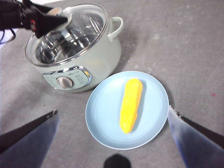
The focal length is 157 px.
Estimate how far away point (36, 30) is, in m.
0.377
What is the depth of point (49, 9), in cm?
41.3
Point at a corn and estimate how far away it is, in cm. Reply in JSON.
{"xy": [131, 105], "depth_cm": 35.0}
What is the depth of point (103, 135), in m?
0.359
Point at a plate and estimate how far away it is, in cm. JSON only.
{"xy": [102, 123], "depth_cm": 38.4}
